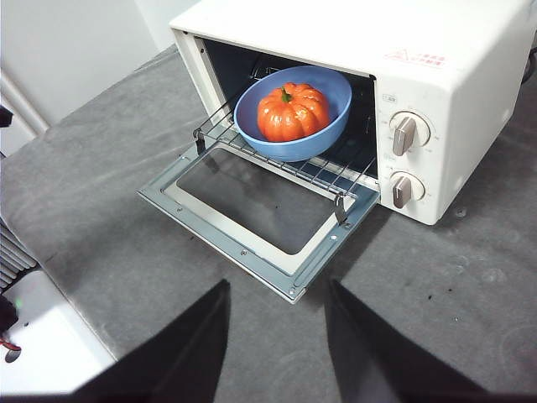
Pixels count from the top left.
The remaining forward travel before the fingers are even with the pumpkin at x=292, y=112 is 0.308 m.
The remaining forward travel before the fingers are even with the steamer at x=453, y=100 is 0.186 m.
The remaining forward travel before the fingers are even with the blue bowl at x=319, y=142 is 0.282 m.
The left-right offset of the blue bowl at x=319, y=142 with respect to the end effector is 0.045 m to the right.
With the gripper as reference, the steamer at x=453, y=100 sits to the right.
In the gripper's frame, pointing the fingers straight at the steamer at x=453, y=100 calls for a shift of 0.132 m to the right and 0.039 m up.
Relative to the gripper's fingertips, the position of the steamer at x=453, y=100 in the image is higher.
